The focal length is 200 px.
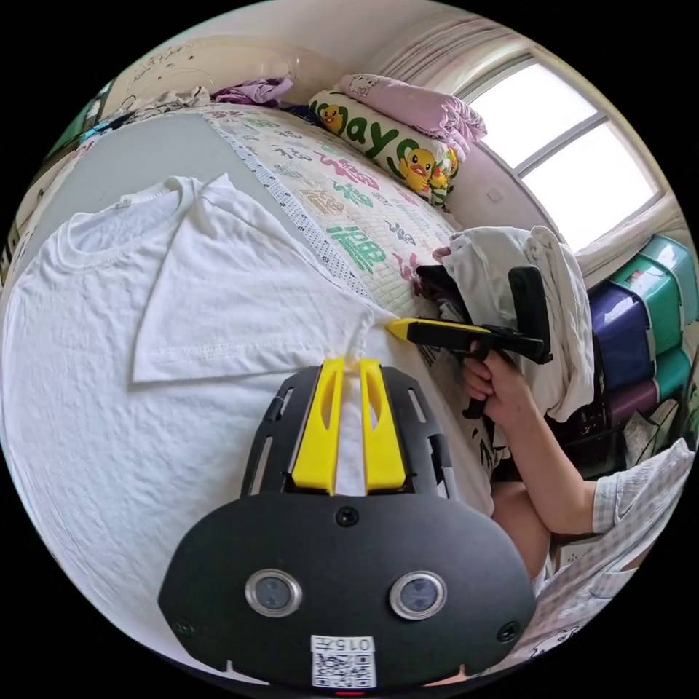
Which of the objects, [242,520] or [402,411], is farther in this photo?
[402,411]

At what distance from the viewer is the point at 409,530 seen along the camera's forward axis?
4.1 cm

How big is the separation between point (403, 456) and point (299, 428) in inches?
1.65

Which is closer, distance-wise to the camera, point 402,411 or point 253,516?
point 253,516

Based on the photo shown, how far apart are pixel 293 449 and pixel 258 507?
26mm

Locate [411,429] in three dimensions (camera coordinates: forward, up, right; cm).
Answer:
(7.7, -2.9, 2.4)

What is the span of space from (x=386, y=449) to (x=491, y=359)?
0.164m

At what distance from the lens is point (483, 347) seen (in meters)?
0.164

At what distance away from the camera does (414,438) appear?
0.074 m

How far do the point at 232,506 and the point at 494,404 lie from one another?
244 mm

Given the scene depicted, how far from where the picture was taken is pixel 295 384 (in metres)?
0.099

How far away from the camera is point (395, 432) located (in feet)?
0.251

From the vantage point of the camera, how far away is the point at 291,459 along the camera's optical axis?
66mm

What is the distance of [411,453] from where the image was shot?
68mm

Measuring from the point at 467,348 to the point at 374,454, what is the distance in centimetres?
15.1

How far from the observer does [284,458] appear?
66mm

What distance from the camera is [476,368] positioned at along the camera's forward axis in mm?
189

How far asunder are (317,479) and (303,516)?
0.053 ft

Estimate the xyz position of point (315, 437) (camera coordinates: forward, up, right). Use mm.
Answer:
(75, -31, -14)

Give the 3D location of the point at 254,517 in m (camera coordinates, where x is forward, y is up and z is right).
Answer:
(0.043, -0.045, -0.027)
